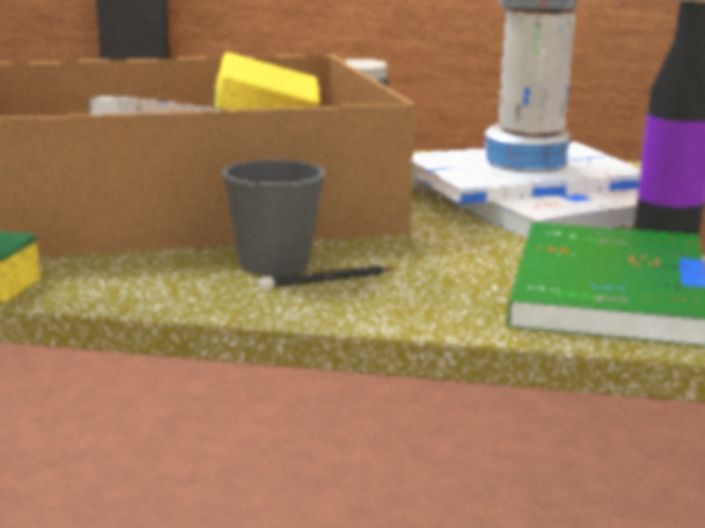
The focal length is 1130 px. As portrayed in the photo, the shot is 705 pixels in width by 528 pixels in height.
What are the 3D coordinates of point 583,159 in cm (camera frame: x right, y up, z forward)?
(24.2, 10.8, 120.7)

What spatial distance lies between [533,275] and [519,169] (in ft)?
0.89

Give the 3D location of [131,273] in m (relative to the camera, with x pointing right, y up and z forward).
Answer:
(-0.184, -0.008, 0.944)

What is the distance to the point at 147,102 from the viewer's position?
3.395 ft

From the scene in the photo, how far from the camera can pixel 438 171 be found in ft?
3.76

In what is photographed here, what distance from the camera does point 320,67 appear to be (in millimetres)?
1298

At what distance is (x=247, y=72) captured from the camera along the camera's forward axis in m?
1.15

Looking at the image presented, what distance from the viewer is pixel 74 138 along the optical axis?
0.96 meters

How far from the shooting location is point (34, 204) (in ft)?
3.17

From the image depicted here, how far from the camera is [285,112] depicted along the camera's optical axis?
3.277ft

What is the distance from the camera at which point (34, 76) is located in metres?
1.22

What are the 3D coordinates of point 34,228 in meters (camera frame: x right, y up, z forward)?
(-0.272, 0.030, 0.972)

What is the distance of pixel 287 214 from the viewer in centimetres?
91.8
